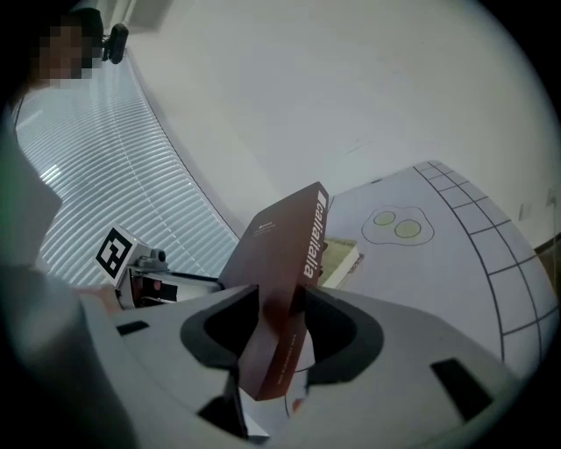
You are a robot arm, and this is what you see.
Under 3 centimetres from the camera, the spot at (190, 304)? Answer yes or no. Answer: No.
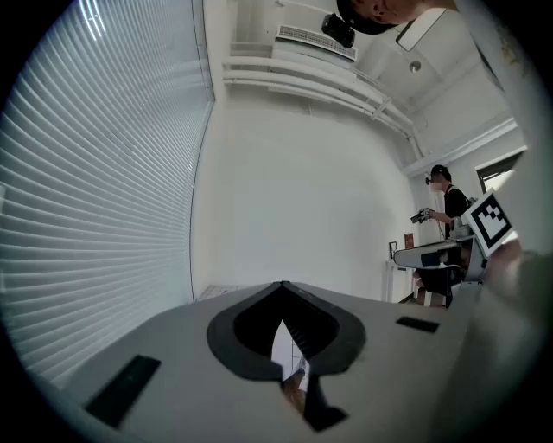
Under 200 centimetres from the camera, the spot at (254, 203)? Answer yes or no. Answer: Yes.
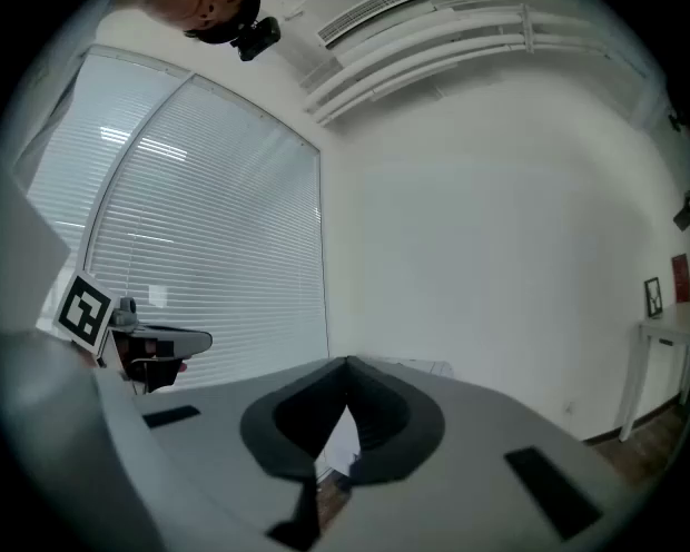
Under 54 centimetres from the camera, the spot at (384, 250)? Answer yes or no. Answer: No.
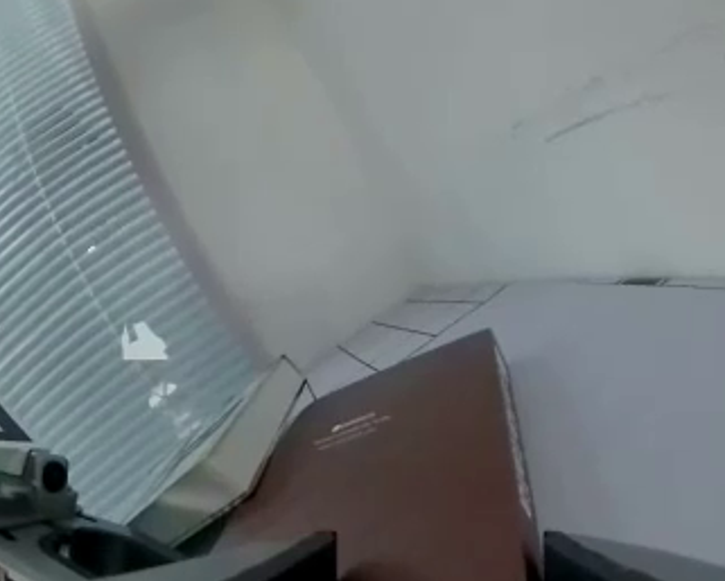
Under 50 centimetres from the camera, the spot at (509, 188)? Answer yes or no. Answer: Yes.
